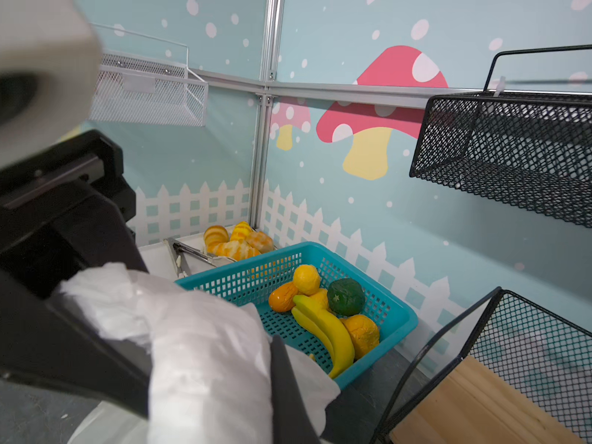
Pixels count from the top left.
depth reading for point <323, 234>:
66 cm
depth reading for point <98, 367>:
7 cm
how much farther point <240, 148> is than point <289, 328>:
26 cm
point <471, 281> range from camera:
44 cm
